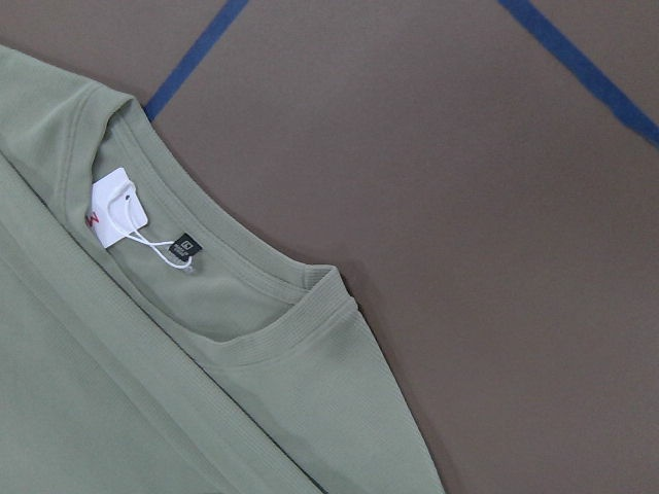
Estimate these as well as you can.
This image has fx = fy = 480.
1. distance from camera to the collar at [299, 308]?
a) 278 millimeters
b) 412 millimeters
a
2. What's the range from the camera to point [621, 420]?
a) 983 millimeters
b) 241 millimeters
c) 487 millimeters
b
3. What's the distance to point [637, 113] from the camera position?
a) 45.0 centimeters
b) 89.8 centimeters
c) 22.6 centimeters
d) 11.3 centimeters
c
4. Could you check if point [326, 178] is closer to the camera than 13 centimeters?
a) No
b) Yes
a
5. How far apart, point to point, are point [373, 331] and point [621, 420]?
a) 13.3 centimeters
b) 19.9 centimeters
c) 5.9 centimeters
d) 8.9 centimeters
a
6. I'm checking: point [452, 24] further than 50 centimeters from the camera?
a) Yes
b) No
b
